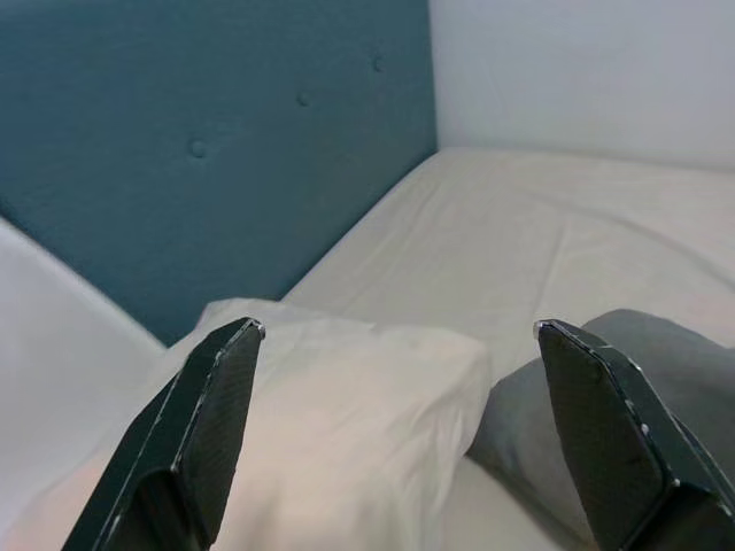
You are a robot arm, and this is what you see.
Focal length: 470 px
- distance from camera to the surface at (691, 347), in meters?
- 0.411 meters
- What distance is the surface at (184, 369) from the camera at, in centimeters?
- 8.4 centimeters
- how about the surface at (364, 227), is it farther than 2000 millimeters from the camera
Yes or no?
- no
